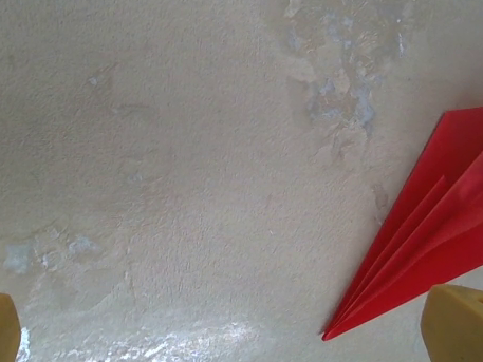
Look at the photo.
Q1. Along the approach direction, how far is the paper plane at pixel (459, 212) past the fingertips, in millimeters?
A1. 114 mm

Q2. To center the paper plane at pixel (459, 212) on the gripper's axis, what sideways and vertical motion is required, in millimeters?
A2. 130 mm right; 50 mm down

